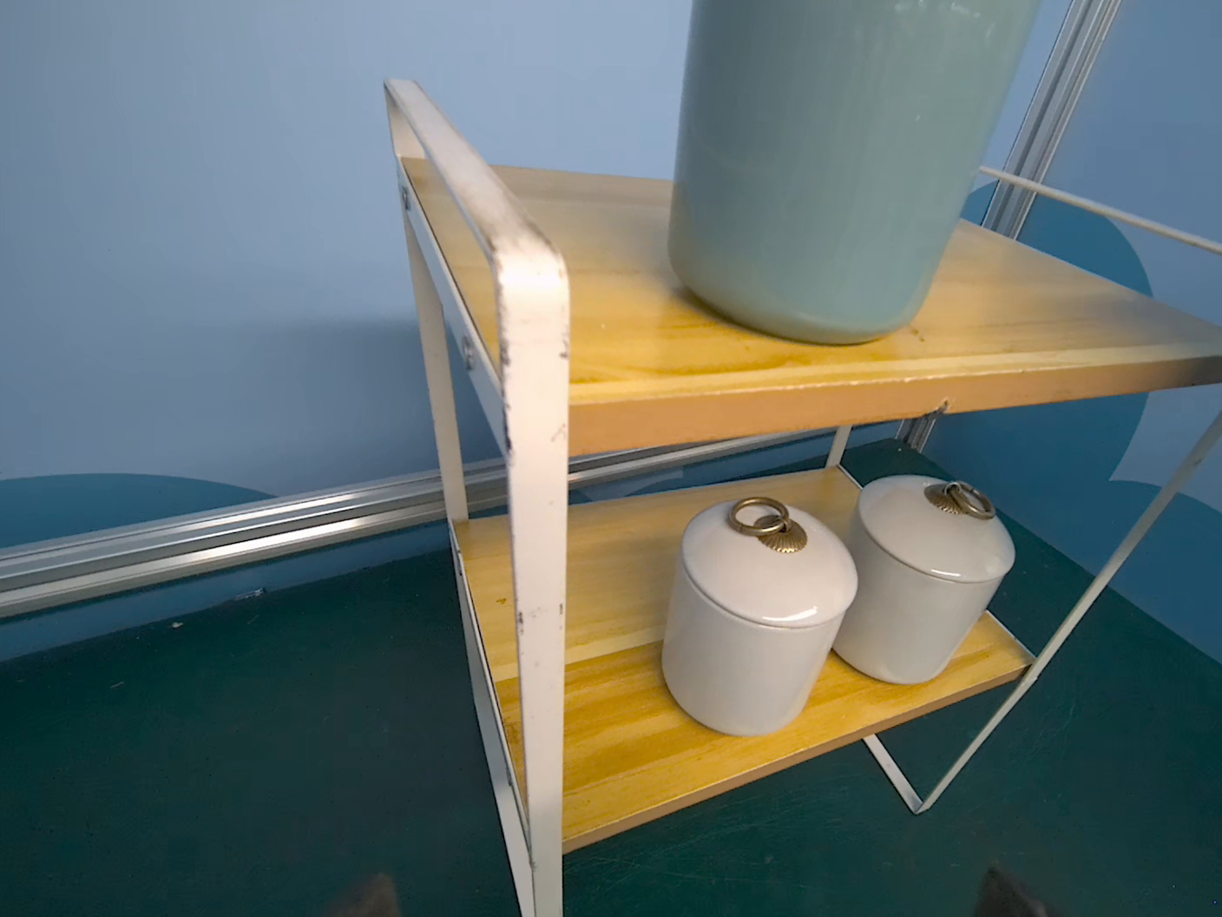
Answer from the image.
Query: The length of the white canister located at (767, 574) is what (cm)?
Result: I'd put the white canister located at (767, 574) at 10 centimetres.
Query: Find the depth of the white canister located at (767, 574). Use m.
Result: Its depth is about 0.22 metres.
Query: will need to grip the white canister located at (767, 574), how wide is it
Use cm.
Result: About 7 centimetres.
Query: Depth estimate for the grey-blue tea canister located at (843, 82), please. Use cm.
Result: Around 11 centimetres.
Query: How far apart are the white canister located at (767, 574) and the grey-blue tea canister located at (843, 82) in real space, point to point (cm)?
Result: Around 15 centimetres, point to point.
